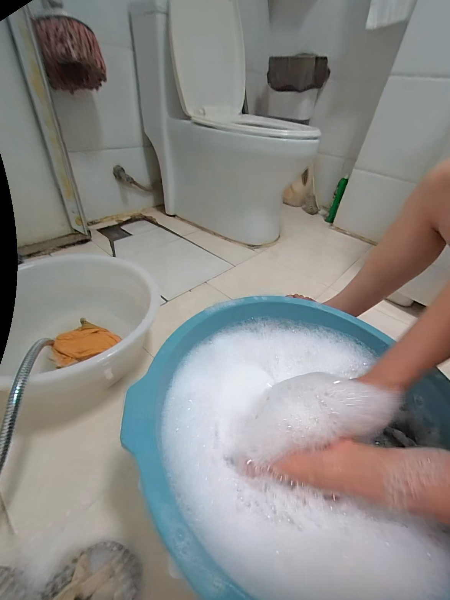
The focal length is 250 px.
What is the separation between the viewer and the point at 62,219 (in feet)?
2.63

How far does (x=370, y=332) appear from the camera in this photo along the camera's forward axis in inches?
16.34

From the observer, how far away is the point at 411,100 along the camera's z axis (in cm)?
80.4

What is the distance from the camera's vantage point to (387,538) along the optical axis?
0.722ft

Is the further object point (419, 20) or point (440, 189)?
point (419, 20)

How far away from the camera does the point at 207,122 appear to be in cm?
76.4

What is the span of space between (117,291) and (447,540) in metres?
0.64

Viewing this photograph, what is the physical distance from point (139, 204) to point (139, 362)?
80.4cm

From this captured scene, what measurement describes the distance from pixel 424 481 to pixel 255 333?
294 mm

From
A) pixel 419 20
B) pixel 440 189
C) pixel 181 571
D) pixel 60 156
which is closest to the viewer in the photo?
pixel 181 571

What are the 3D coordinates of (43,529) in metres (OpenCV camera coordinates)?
(-0.242, 0.307, 0.335)

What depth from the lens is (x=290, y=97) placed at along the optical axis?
1.15 metres

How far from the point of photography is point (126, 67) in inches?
34.39

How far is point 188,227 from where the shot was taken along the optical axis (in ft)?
3.48

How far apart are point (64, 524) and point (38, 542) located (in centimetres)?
2.9

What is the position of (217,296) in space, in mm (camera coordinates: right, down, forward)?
(-22, -10, 765)

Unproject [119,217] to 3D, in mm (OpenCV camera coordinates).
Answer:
(-454, -355, 1072)

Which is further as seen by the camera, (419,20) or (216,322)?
(419,20)

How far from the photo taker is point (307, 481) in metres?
0.25

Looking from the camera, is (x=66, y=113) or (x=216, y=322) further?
(x=66, y=113)

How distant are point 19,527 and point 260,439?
352 millimetres

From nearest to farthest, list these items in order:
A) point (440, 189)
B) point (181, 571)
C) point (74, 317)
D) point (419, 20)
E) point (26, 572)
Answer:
1. point (181, 571)
2. point (26, 572)
3. point (440, 189)
4. point (74, 317)
5. point (419, 20)

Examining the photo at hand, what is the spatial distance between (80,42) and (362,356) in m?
0.94
